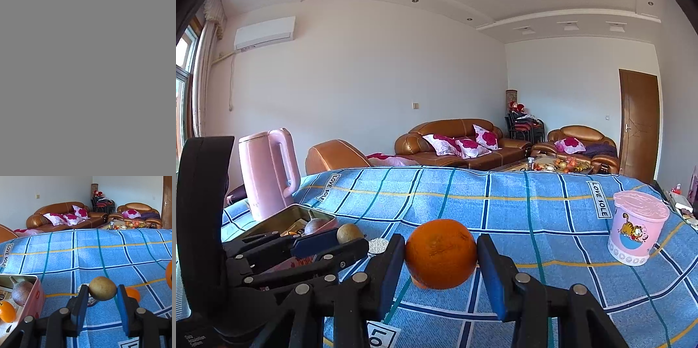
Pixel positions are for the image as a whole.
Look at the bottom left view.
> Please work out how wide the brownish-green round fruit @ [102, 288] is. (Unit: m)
About 0.027 m
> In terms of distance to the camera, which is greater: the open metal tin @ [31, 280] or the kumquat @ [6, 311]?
The open metal tin
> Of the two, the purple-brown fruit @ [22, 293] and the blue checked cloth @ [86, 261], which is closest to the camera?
The purple-brown fruit
